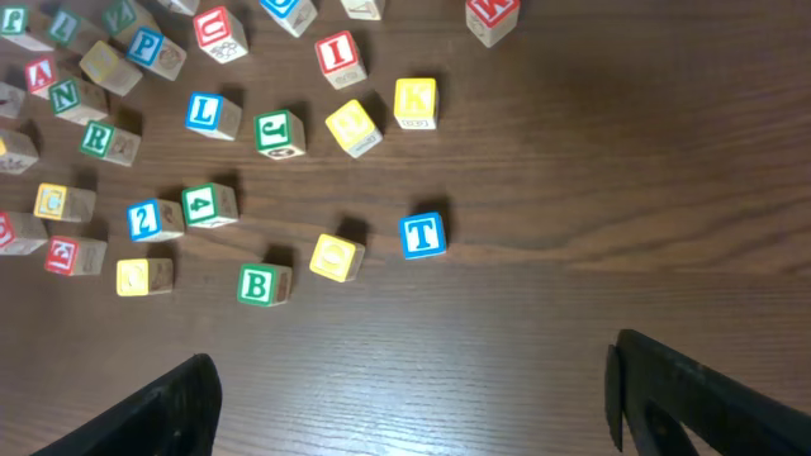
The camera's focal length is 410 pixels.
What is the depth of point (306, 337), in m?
0.343
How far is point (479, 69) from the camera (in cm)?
33.4
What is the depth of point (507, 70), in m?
0.330
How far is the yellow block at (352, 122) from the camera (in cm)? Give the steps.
True span ≈ 2.9 cm
Endpoints: (335, 135), (365, 113)
Apparent span = √((365 - 335)² + (135 - 113)²) = 37 px
Distance = focal length × true span / apparent span = 410 × 2.9 / 37 = 32.1 cm
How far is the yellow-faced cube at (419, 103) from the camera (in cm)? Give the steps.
True span ≈ 3.3 cm
Endpoints: (394, 103), (437, 103)
Apparent span = 437 - 394 = 43 px
Distance = focal length × true span / apparent span = 410 × 3.3 / 43 = 31.5 cm
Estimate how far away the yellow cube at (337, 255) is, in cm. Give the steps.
True span ≈ 3.0 cm
Endpoints: (330, 277), (343, 240)
Apparent span = √((343 - 330)² + (277 - 240)²) = 39 px
Distance = focal length × true span / apparent span = 410 × 3.0 / 39 = 31.5 cm
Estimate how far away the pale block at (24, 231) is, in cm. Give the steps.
True span ≈ 4.1 cm
Endpoints: (24, 213), (24, 255)
Apparent span = 255 - 213 = 42 px
Distance = focal length × true span / apparent span = 410 × 4.1 / 42 = 40.0 cm
